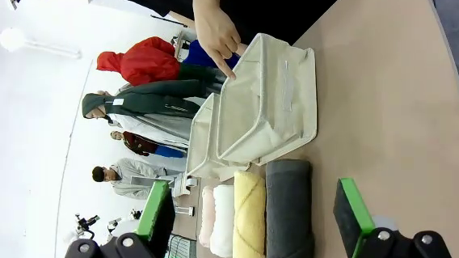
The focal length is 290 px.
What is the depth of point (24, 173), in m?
3.496
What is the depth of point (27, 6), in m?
3.777
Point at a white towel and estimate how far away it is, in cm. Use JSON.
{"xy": [221, 238], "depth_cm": 76.3}
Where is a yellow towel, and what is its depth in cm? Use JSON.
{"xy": [250, 186], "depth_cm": 68.0}
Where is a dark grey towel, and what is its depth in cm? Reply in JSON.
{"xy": [289, 243], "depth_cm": 46.4}
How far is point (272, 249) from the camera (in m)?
0.473
